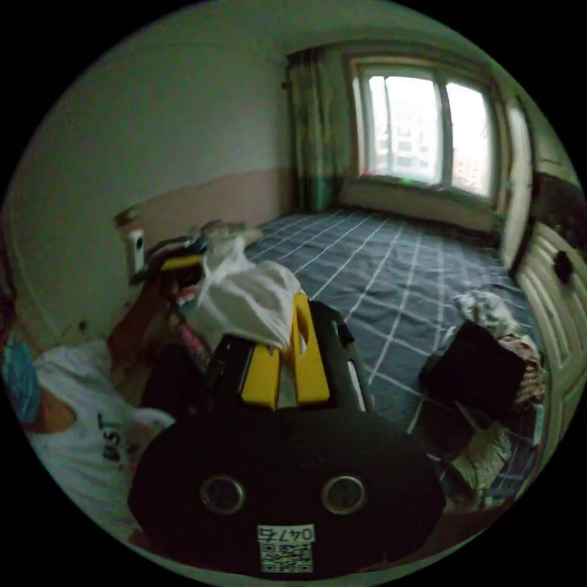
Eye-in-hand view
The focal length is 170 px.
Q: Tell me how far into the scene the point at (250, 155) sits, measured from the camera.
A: 169.9 cm.
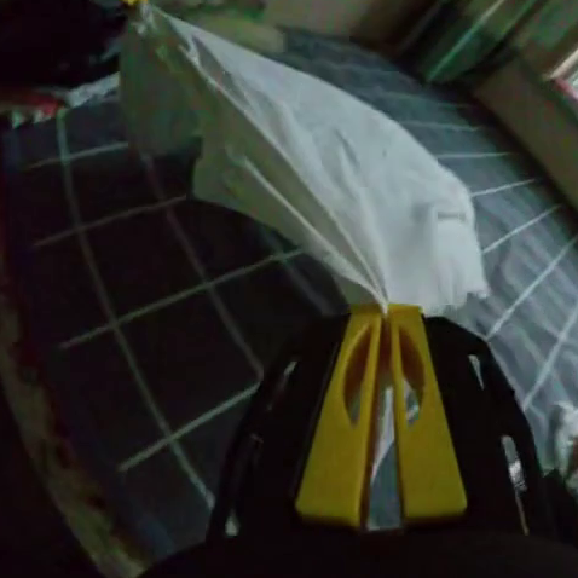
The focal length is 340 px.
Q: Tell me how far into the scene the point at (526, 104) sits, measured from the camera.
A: 173.6 cm.
